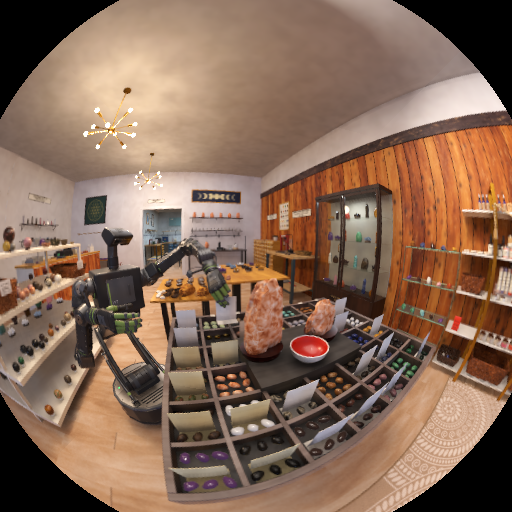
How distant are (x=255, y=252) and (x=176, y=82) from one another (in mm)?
4913

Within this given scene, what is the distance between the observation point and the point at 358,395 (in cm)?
30.5

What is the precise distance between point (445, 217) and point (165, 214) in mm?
11670

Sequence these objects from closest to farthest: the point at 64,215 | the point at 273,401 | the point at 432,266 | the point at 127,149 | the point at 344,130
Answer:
1. the point at 273,401
2. the point at 432,266
3. the point at 344,130
4. the point at 127,149
5. the point at 64,215

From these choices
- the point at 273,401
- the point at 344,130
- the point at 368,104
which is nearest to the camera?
the point at 273,401

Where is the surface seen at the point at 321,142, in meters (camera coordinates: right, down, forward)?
(1.309, -2.269, 2.814)

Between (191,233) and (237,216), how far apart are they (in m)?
1.558

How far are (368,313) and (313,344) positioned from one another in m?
1.766

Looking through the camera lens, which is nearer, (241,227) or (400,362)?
(400,362)

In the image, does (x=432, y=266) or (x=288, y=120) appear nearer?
(x=432, y=266)

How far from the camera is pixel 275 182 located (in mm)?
4799

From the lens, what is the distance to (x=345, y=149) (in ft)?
7.560

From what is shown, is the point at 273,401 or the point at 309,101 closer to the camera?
the point at 273,401

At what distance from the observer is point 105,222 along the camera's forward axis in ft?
13.329

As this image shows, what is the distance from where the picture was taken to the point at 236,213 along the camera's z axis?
18.364 feet

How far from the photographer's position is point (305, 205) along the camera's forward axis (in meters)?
3.526

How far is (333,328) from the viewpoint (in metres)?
0.597

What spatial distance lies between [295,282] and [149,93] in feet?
14.610

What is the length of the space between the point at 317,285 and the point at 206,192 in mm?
4344

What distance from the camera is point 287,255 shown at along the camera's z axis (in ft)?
10.559

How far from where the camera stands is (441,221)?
108.7cm

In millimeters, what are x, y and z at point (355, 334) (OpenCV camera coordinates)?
(431, 340, 619)

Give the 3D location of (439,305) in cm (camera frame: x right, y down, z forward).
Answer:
(201.5, 54.3, 109.6)
